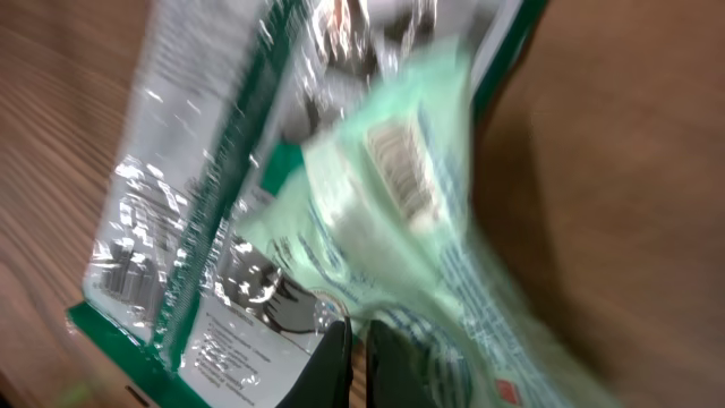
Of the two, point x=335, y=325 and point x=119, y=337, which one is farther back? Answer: Point x=119, y=337.
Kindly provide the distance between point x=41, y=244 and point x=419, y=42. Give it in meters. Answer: Estimated: 0.260m.
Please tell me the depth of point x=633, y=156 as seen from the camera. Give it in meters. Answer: It's roughly 0.096m from the lens.
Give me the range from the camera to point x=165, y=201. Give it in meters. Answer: Roughly 0.163m.
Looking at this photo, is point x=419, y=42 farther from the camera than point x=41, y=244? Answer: nope
